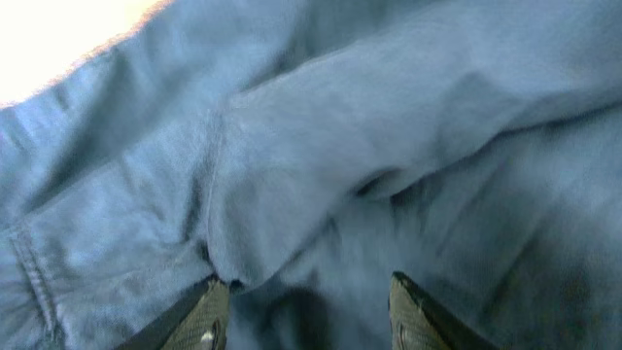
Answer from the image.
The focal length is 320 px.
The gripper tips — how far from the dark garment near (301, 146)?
Approx. 4.7 cm.
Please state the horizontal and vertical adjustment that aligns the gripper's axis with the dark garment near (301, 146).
Left by 0.3 cm, up by 3.2 cm.
